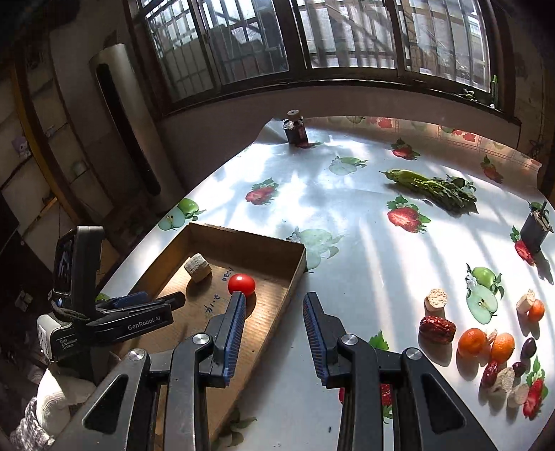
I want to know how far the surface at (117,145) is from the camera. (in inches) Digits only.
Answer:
55.2
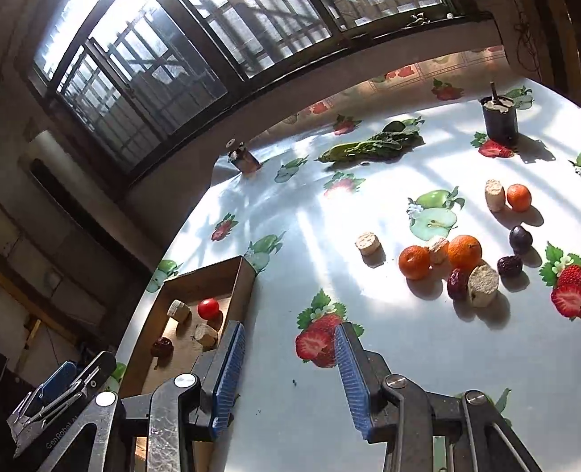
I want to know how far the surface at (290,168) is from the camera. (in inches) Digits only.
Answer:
23.9
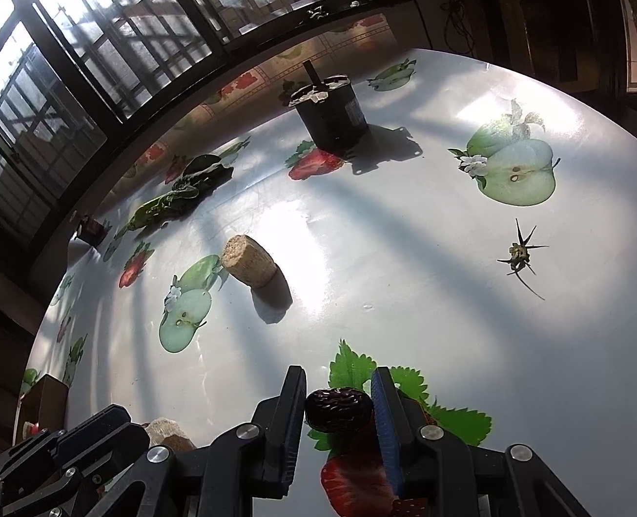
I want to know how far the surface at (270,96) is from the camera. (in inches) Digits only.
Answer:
19.0
